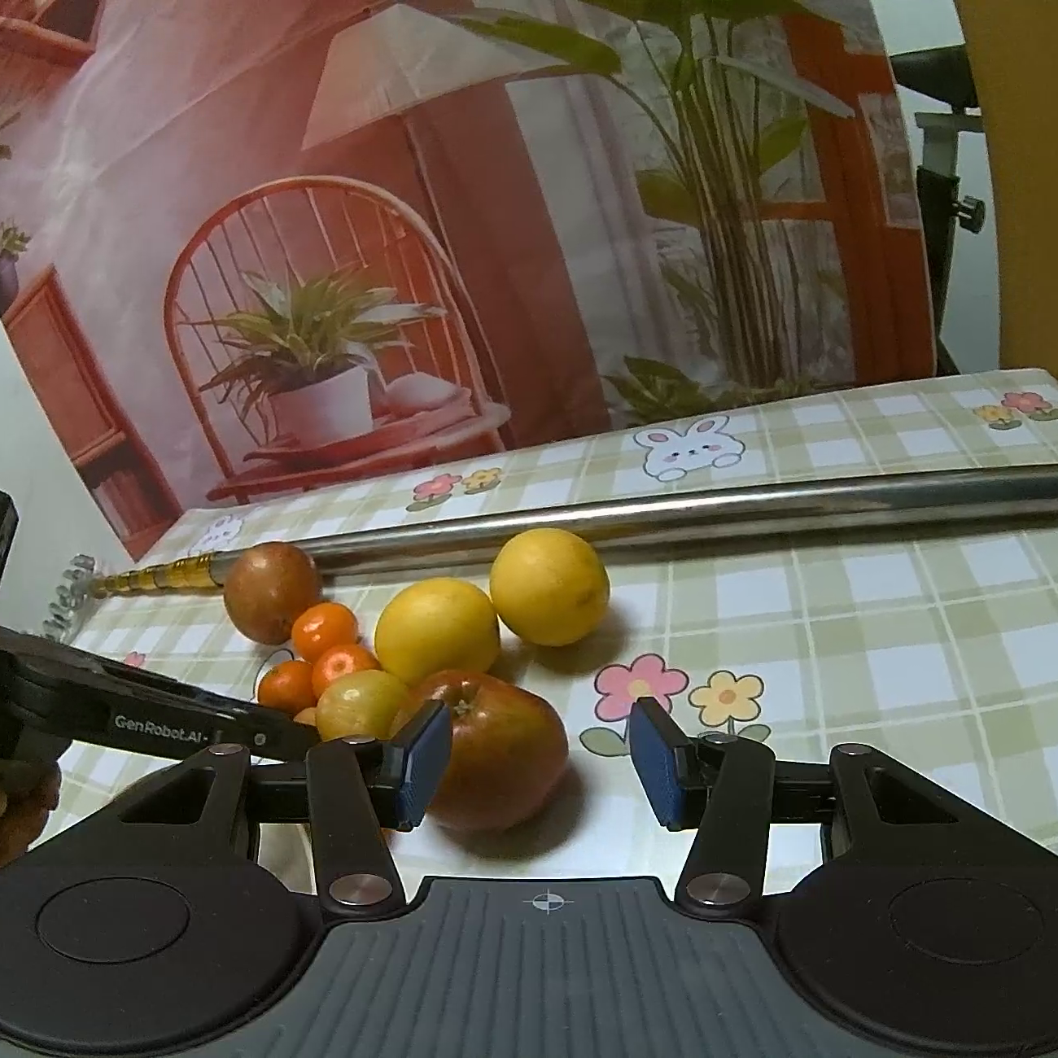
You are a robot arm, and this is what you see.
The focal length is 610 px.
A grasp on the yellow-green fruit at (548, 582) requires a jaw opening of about 5 cm.
